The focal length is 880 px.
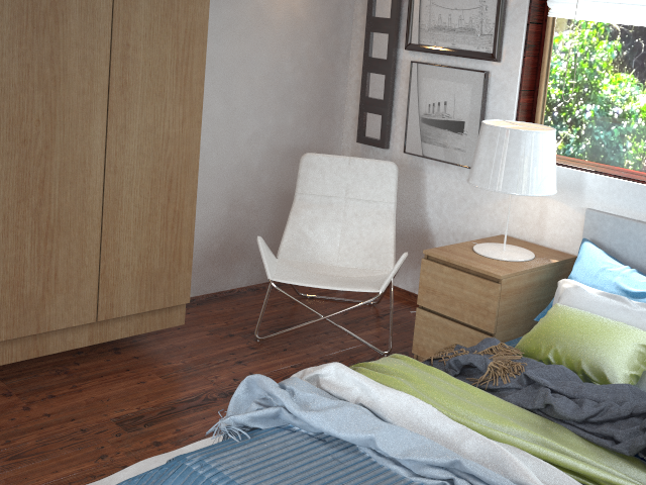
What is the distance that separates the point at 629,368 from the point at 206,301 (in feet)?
7.45

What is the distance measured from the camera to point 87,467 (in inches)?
118

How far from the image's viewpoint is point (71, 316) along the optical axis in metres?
3.52

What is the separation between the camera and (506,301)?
12.2 feet

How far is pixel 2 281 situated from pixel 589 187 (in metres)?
2.51

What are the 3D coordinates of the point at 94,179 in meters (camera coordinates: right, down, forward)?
(-0.87, -0.25, 3.43)

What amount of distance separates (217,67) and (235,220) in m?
0.84

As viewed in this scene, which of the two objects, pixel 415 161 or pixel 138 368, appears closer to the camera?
pixel 138 368

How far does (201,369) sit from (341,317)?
96 cm

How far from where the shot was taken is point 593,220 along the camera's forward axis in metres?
3.95

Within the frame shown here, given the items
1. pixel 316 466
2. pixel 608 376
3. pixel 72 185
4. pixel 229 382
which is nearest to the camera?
pixel 316 466

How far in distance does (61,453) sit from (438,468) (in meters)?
1.34

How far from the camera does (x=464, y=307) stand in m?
3.80

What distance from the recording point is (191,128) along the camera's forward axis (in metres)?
3.67

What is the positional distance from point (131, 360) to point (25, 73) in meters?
1.32

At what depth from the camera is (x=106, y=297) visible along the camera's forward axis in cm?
361

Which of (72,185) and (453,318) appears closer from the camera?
(72,185)

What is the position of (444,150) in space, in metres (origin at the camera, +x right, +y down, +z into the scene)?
(0.63, -0.48, 4.54)

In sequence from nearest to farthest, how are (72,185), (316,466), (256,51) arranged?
1. (316,466)
2. (72,185)
3. (256,51)

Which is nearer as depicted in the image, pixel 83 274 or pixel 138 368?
pixel 83 274

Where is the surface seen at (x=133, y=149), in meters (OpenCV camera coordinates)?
(-0.75, -0.37, 3.51)

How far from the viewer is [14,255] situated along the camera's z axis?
3295mm

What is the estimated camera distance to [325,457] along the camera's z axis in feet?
8.38
